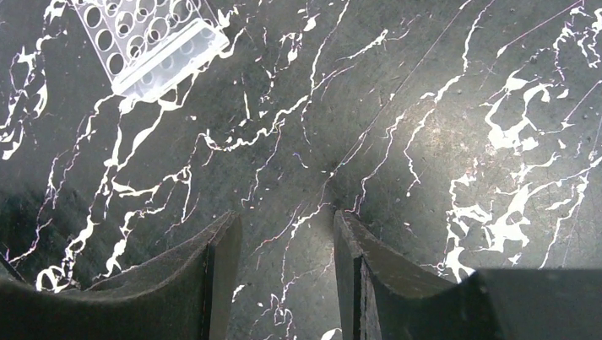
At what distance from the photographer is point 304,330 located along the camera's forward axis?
23.7 cm

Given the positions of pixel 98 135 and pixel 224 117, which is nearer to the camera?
pixel 224 117

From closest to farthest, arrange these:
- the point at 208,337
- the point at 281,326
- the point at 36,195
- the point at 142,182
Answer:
the point at 208,337 → the point at 281,326 → the point at 142,182 → the point at 36,195

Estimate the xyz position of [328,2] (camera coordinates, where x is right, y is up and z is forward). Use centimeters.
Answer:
(1.7, 10.4, 22.9)

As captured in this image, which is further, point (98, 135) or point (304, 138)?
point (98, 135)

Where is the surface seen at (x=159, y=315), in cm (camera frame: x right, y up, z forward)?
(-2.5, -2.5, 6.3)

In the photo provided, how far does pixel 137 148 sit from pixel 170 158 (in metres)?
0.030

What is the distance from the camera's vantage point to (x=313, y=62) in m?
0.232

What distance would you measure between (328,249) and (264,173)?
2.54 inches

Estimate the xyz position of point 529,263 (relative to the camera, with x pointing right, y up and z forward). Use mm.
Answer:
(126, -52, 197)

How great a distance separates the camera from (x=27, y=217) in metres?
0.308

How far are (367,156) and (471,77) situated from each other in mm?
73

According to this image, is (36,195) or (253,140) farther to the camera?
(36,195)

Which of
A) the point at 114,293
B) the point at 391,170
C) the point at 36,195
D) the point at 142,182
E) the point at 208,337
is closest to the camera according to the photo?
the point at 114,293

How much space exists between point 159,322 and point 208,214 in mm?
197

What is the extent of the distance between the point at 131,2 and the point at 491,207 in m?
0.283

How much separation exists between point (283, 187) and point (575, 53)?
0.588 ft

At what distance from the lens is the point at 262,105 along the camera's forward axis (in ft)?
0.797

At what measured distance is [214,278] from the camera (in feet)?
0.329

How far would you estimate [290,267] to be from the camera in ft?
0.784

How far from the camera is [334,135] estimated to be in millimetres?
229

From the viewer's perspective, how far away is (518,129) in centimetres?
19.9

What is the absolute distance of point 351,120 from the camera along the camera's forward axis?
0.226 m
